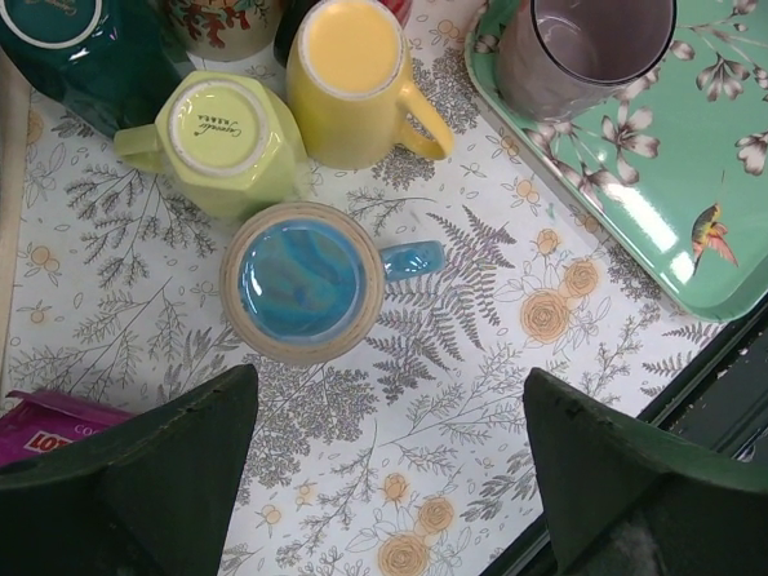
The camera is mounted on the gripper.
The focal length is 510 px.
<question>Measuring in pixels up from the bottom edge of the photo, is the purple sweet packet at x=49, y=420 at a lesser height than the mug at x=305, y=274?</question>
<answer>Yes.</answer>
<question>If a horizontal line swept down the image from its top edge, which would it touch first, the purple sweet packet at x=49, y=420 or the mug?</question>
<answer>The mug.</answer>
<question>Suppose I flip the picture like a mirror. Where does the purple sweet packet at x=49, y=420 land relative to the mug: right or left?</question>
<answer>Right.</answer>
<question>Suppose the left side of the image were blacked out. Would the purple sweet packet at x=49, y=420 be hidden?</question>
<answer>Yes.</answer>
